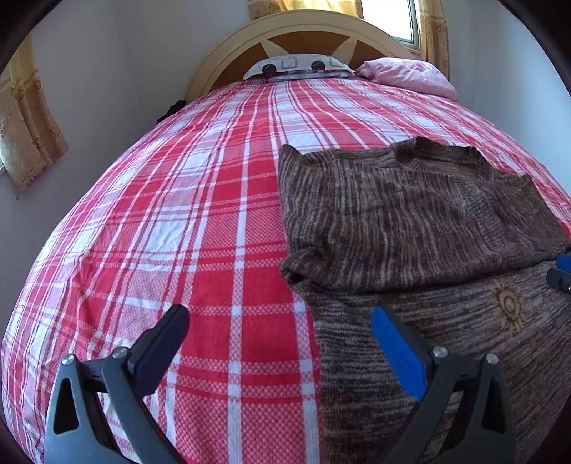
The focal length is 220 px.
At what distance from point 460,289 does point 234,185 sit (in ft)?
0.80

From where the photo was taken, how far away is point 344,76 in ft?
3.05

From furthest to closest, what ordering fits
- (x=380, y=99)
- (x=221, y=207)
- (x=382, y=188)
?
(x=380, y=99), (x=221, y=207), (x=382, y=188)

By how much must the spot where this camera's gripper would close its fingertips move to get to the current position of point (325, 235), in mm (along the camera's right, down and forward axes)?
(31, -40, 11)

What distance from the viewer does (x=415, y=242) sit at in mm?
145

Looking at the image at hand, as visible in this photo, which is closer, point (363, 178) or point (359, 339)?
point (359, 339)

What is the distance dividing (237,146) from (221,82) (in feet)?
4.63

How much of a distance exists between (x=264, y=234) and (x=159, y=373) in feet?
0.45

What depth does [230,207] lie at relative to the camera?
0.21 m

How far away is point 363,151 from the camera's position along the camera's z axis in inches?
9.55

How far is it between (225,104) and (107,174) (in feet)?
1.60

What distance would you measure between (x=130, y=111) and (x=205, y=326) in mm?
1936

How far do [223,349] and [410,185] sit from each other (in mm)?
229

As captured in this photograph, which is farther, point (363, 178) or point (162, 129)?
point (162, 129)

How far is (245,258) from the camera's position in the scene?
0.17 metres

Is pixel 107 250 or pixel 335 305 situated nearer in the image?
pixel 335 305

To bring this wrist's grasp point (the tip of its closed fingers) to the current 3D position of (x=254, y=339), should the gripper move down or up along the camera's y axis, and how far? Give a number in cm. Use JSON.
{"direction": "down", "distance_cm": 2.4}

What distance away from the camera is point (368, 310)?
12.0cm

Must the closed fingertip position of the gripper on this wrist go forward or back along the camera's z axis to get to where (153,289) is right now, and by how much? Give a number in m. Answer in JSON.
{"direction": "forward", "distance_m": 0.024}

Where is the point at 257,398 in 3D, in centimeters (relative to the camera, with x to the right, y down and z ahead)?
(-1.2, 8.5, 9.7)

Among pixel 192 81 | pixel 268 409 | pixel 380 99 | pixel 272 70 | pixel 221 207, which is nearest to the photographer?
pixel 268 409

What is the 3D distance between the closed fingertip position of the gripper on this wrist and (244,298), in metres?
0.03

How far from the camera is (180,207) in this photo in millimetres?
226

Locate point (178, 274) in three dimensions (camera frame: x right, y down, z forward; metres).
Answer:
(-0.082, 0.026, 0.164)

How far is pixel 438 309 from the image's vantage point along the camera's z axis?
0.11 metres

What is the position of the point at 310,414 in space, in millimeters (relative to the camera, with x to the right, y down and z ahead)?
(16, 90, 87)

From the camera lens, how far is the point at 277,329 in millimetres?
125
